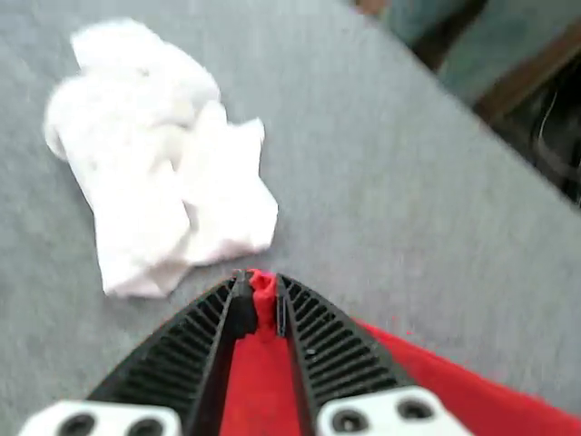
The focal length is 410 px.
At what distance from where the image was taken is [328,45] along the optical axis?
0.470m

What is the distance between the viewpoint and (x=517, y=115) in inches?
65.17

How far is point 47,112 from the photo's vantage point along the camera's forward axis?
34.9 centimetres

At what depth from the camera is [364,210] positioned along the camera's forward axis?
400 millimetres

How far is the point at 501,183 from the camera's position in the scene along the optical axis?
0.462 metres

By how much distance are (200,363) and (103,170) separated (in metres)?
0.260

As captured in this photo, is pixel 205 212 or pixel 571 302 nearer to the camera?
pixel 205 212

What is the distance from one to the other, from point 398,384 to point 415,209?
0.355 m

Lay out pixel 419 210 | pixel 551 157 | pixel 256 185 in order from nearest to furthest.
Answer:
1. pixel 256 185
2. pixel 419 210
3. pixel 551 157

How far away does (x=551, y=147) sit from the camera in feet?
5.347

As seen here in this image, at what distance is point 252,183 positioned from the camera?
378 millimetres

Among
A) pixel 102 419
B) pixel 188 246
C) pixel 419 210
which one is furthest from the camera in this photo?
pixel 419 210

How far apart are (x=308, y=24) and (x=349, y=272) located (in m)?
0.289

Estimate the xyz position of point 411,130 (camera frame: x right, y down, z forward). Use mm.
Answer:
(144, -92, 456)

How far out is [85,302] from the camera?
30.7cm

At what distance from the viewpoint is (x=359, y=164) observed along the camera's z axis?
0.419m

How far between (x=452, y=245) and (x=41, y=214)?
370mm

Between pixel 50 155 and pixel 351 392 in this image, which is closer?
pixel 351 392

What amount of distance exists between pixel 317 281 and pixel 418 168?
0.569 feet

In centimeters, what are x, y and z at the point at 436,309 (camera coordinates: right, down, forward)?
(14.3, 8.7, 38.2)

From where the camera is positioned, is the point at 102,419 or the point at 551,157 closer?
the point at 102,419

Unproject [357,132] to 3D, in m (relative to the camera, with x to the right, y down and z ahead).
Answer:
(0.080, -0.086, 0.434)

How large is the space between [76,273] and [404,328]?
0.899ft
